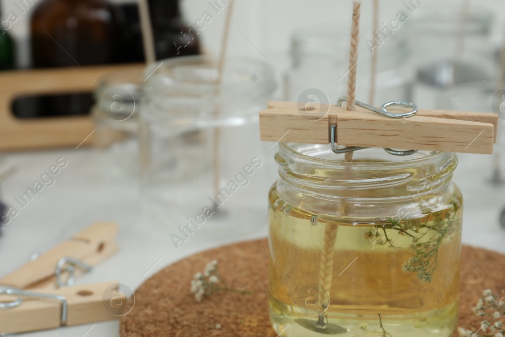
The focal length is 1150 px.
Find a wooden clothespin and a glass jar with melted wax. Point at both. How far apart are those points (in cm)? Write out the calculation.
Wooden clothespin: pixel (379, 127), depth ≈ 43.0 cm
Glass jar with melted wax: pixel (364, 252), depth ≈ 44.5 cm
Offset in the image plane ≈ 4.8 cm
Depth offset = 44.5 − 43.0 = 1.5 cm
Total distance = √(offset in the image plane² + depth offset²) = √(4.8² + 1.5²) = 5.0 cm
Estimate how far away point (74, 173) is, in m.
0.73
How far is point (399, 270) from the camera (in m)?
0.45
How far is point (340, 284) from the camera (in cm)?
44.7
